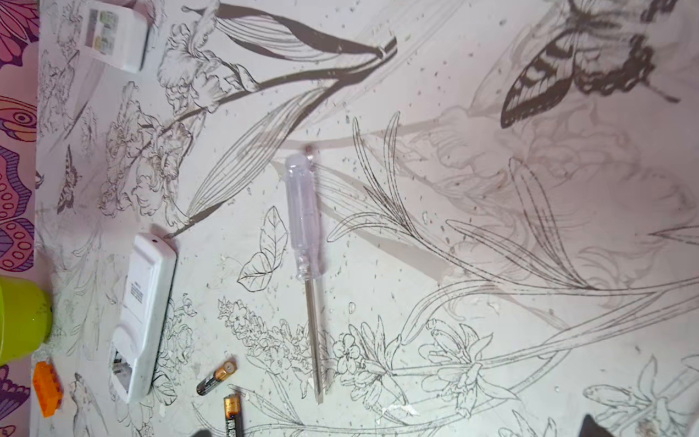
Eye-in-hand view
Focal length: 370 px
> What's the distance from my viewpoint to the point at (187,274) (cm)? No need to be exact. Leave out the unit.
34
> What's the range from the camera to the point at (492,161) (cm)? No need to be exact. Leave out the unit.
17
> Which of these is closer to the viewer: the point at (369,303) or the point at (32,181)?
point at (369,303)
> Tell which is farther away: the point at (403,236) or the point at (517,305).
point at (403,236)
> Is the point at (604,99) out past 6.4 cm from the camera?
Yes.
